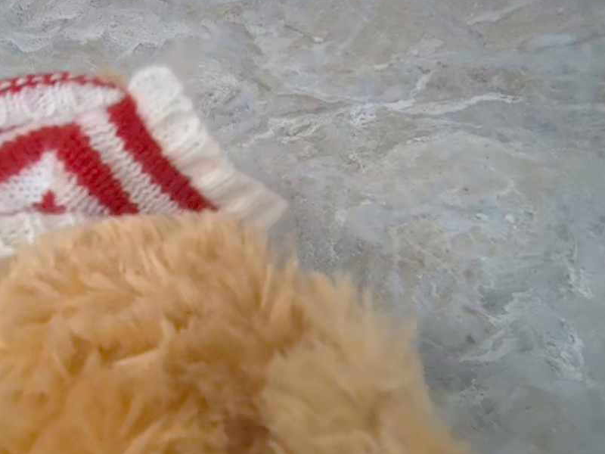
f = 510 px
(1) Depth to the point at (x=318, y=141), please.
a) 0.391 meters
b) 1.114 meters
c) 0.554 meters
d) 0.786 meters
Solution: a) 0.391 meters
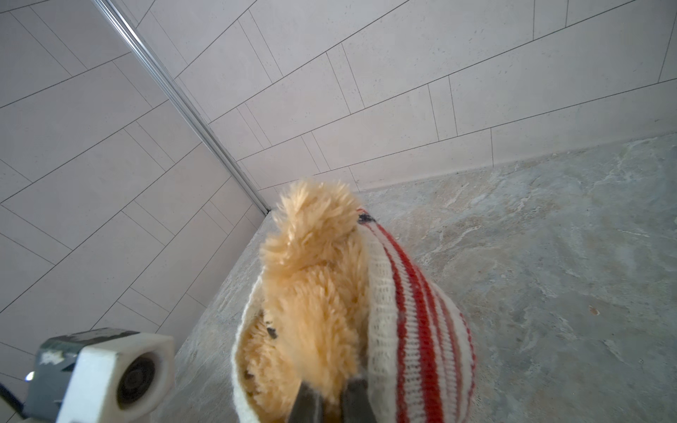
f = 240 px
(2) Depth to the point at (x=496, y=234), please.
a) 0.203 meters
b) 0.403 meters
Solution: b) 0.403 meters
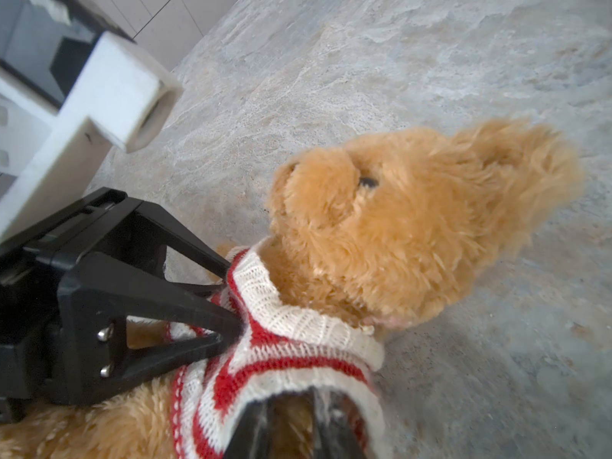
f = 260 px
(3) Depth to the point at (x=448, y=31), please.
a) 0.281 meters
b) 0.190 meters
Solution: a) 0.281 meters
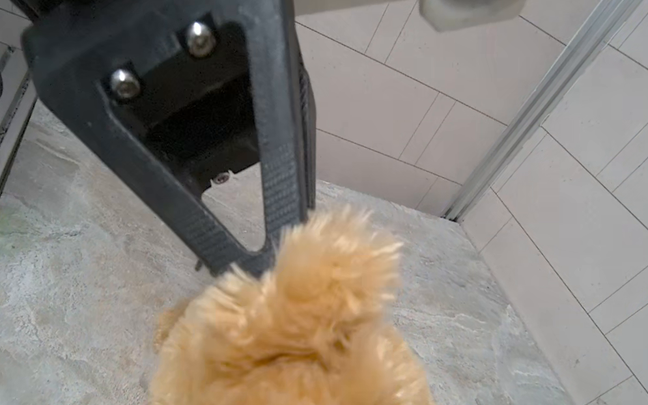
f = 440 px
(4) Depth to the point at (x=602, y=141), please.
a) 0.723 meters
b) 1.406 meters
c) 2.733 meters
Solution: a) 0.723 meters
